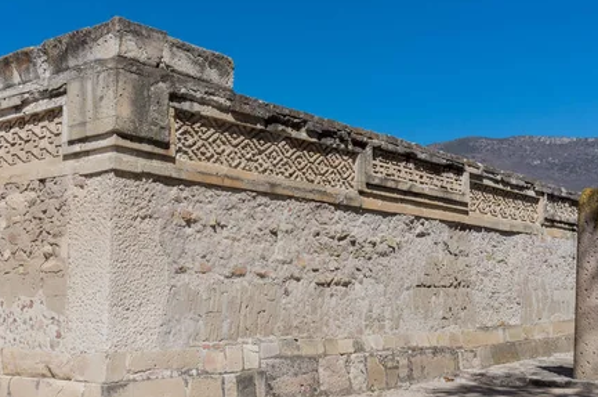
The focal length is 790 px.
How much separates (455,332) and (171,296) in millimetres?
4163

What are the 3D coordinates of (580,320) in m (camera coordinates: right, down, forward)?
(2.71, 1.17, 7.70)

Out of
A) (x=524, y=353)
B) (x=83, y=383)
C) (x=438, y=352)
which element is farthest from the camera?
(x=524, y=353)

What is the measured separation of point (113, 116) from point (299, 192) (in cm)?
205

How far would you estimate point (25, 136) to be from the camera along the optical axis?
19.4ft

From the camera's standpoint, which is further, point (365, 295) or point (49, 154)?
point (365, 295)

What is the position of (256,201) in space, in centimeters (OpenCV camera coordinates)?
(-34, 2, 636)

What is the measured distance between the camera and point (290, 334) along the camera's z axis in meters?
6.57

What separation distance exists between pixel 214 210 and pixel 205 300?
26.7 inches

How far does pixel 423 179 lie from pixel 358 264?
1.59 meters

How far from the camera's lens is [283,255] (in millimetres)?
6595

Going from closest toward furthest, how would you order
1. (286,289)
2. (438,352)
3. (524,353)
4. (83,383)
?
(83,383), (286,289), (438,352), (524,353)

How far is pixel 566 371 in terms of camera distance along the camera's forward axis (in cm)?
859

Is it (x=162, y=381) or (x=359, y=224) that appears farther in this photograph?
(x=359, y=224)

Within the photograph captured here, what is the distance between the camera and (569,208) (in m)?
12.0

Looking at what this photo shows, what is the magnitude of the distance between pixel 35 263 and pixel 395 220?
147 inches

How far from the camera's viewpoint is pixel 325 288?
702cm

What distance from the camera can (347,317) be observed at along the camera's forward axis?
23.7ft

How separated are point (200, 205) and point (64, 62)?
1427mm

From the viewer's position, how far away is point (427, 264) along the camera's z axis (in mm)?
8403

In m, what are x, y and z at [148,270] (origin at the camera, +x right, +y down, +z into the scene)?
(-1.03, 0.49, 5.41)

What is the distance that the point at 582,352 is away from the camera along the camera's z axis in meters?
7.66

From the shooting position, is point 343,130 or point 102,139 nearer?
point 102,139
